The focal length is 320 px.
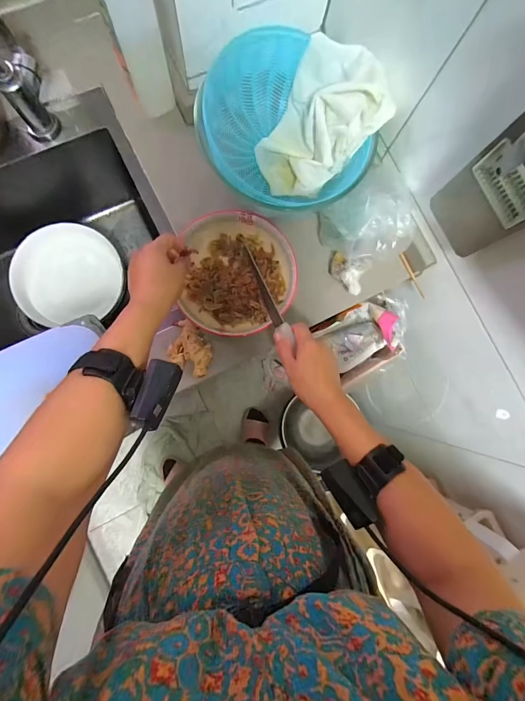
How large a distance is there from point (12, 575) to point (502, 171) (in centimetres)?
54.6

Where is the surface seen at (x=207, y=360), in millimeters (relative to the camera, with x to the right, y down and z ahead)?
(-90, 16, 526)

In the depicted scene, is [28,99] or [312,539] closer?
[312,539]

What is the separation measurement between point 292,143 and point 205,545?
587 millimetres

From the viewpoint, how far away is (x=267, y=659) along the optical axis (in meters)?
0.210

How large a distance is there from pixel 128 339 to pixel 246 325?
218 mm

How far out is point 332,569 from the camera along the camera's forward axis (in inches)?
13.88

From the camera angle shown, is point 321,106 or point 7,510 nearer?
point 7,510

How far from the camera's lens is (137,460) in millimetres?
1231

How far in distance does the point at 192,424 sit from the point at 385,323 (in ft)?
2.980

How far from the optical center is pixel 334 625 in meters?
0.232

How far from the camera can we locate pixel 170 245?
1.445 ft

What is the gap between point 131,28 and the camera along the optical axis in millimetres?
437

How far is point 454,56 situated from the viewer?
0.377m

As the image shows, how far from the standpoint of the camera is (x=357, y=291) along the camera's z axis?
0.540 metres

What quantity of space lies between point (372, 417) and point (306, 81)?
3.392ft

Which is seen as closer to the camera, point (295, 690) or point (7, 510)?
point (295, 690)

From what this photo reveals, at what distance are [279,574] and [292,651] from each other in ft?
0.315

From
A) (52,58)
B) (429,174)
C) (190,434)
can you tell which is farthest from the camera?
(190,434)

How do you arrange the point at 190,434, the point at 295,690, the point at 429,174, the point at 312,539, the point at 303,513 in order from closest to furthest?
the point at 295,690, the point at 312,539, the point at 303,513, the point at 429,174, the point at 190,434

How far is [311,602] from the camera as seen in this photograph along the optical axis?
25.0 centimetres

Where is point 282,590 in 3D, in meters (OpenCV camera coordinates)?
(0.018, 0.219, 0.296)

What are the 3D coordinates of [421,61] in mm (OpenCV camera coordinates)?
(213, -386, 433)
